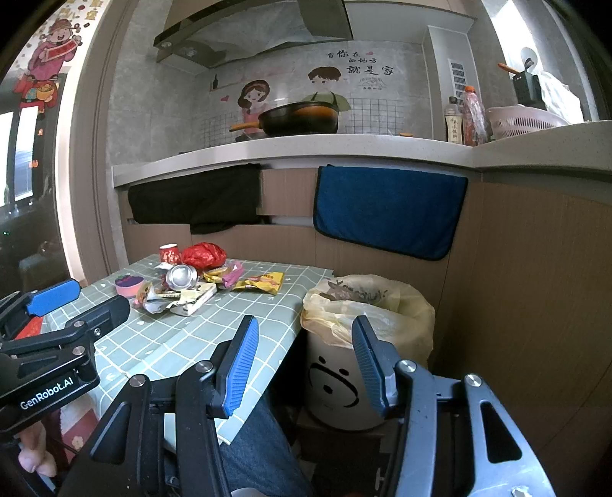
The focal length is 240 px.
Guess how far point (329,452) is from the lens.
17.8 in
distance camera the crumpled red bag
19.9 in
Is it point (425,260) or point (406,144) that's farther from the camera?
point (425,260)
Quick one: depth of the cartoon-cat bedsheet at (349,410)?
not in view
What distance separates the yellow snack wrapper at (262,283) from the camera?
19.2 in
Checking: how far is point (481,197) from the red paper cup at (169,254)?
30.2 in
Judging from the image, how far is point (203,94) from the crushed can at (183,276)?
51.4 in
